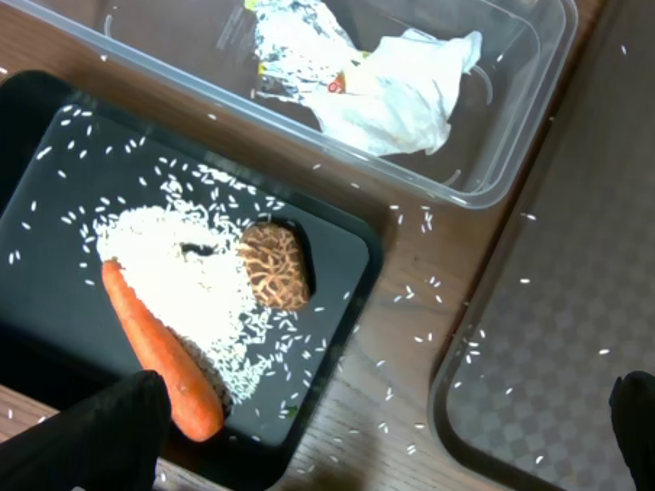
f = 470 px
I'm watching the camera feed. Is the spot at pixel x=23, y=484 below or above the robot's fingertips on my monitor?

Below.

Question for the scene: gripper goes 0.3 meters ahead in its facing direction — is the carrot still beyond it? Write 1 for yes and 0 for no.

0

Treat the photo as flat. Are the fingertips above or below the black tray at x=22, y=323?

Below.

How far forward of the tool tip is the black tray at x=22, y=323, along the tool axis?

0.195 meters.

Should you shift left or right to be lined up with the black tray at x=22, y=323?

Left.

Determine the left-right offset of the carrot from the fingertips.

0.153 meters to the left.

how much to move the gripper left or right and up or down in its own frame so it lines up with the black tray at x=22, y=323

0.263 meters to the left, then 0.132 meters down.

